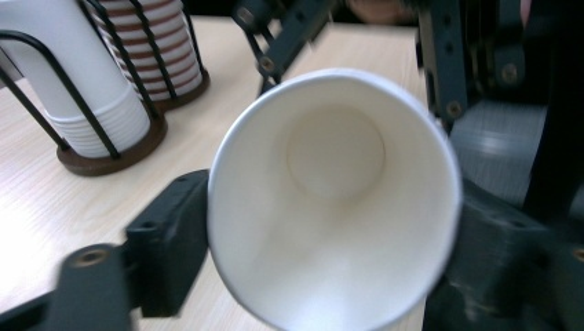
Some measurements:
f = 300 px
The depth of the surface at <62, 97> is 0.238m.
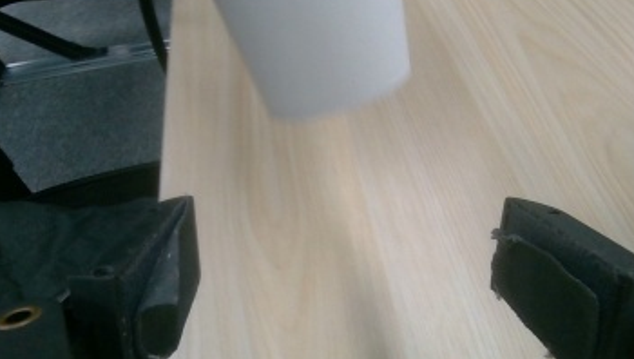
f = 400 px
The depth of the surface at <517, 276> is 0.086m.
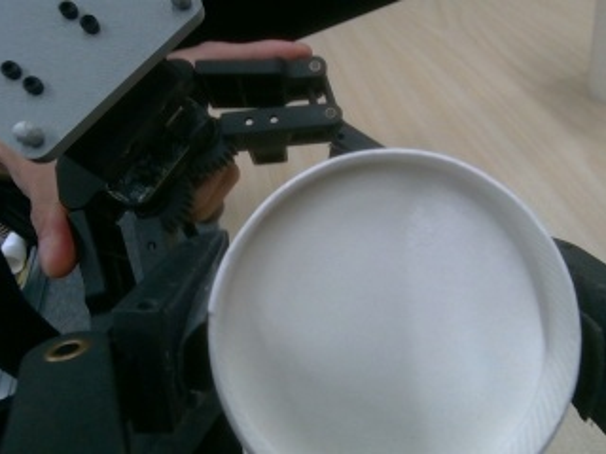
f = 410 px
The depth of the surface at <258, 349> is 0.073m.
